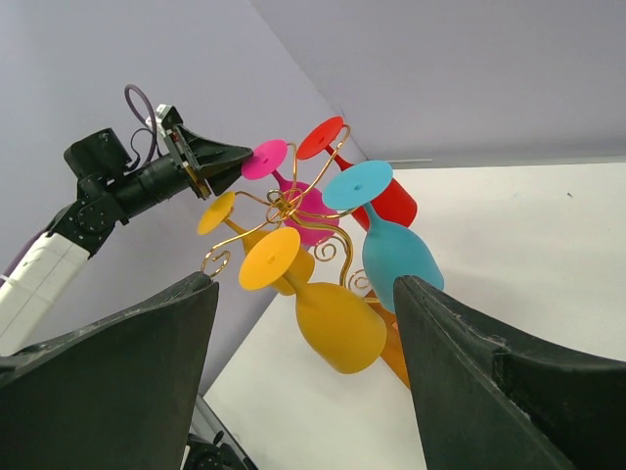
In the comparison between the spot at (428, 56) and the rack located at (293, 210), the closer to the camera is the rack located at (293, 210).
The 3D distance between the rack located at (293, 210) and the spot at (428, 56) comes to 17.6 inches.
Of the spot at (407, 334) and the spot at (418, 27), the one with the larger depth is the spot at (418, 27).
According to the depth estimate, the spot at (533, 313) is 20.4 inches from the camera.
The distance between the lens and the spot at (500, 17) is 22.3 inches.
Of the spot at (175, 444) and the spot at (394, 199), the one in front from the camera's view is the spot at (175, 444).
